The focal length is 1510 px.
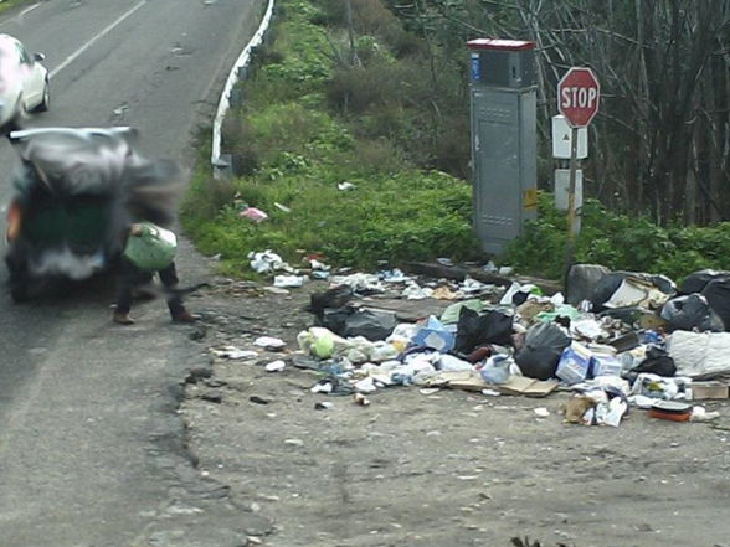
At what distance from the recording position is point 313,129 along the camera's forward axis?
23363 mm

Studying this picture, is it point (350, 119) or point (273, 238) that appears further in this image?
point (350, 119)

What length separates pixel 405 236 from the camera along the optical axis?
1630 centimetres

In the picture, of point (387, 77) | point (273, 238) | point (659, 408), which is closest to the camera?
point (659, 408)

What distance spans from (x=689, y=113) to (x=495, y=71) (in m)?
9.55

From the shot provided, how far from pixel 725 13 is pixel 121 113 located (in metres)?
10.0

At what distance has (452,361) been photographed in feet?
41.2

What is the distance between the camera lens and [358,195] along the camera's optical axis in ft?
61.3

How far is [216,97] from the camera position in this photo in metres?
27.0

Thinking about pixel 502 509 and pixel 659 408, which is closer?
pixel 502 509

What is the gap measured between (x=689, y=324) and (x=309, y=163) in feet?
28.9

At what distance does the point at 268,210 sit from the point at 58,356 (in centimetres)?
577

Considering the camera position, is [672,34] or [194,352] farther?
[672,34]

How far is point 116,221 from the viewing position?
13971mm

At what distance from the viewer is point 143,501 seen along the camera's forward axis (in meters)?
9.28

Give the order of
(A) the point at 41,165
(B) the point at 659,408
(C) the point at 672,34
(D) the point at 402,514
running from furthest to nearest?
(C) the point at 672,34, (A) the point at 41,165, (B) the point at 659,408, (D) the point at 402,514

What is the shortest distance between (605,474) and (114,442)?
335 centimetres

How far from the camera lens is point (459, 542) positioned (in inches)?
343

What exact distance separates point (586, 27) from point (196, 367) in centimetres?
1412

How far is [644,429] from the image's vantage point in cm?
1102

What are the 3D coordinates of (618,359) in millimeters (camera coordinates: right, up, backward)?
(2073, -700, -12382)

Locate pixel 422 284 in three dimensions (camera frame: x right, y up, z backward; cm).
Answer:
(59, -11, -1548)

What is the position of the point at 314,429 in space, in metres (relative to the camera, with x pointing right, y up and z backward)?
(-0.37, -1.14, -10.98)
